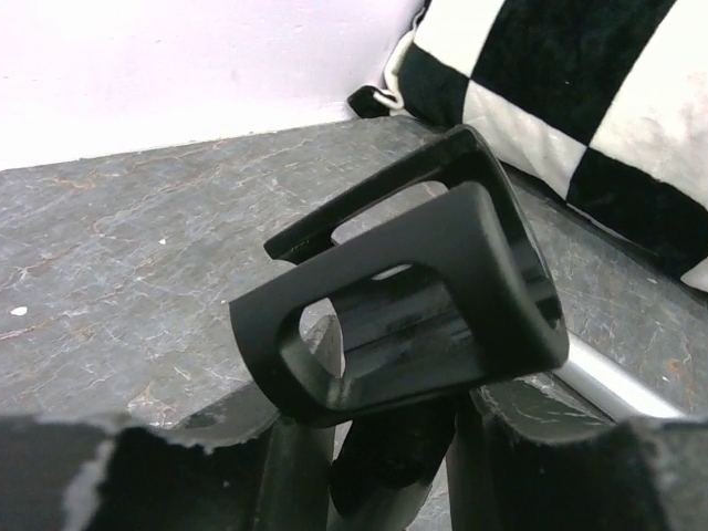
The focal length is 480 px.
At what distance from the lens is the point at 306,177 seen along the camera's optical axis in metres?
0.470

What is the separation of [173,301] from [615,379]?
29.8 centimetres

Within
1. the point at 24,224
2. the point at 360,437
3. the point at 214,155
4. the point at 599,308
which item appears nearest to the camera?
the point at 360,437

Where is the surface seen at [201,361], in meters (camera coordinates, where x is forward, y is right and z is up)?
(0.292, -0.089, -0.057)

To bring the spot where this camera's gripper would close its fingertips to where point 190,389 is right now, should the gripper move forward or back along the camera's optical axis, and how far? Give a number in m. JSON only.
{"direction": "forward", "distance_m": 0.127}

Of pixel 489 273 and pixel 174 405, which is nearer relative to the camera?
pixel 489 273

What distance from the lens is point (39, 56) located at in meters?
0.385

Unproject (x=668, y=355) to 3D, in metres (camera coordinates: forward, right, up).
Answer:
(0.385, 0.270, -0.077)

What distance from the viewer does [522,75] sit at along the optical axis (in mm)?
477

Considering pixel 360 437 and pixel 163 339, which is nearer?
pixel 360 437

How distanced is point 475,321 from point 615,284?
0.455m

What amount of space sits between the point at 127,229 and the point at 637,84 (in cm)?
44.5

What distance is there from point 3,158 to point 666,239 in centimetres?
58.4

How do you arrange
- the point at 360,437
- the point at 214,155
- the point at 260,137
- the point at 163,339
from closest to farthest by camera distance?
the point at 360,437 → the point at 163,339 → the point at 214,155 → the point at 260,137

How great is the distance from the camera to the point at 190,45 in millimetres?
452

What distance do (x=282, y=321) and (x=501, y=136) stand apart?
0.514 metres

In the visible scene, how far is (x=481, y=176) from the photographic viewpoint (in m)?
0.077

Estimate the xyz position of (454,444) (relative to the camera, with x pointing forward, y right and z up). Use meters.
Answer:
(0.108, 0.023, -0.041)

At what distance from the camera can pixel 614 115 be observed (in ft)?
1.406

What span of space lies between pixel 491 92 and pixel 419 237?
502mm

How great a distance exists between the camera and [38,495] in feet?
0.109

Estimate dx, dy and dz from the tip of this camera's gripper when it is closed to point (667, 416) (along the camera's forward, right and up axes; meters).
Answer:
(0.141, 0.191, -0.079)

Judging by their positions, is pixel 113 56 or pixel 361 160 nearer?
pixel 113 56

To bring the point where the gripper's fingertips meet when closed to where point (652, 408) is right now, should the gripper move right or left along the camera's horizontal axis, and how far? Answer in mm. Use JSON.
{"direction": "right", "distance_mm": 182}

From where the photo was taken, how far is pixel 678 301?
45.1cm

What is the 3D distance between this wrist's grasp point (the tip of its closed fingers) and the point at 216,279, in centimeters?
22.3

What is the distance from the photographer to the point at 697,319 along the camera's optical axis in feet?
1.433
